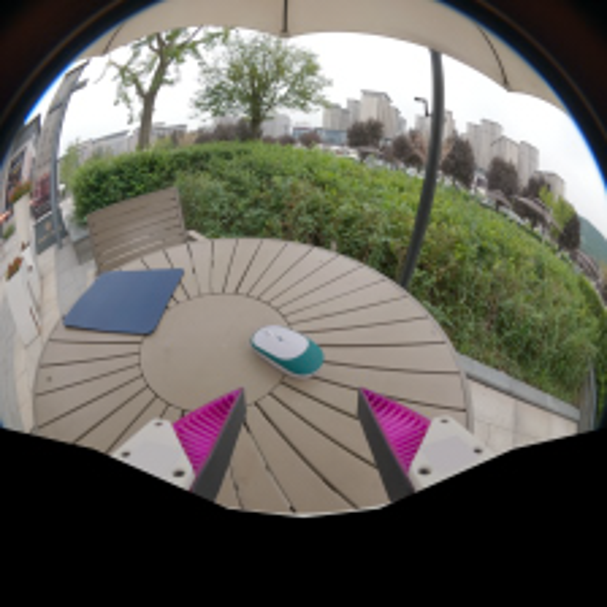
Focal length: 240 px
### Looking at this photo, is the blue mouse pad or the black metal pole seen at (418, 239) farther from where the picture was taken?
black metal pole

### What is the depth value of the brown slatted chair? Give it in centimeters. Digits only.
76.2

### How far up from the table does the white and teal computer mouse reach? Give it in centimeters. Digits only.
3.3

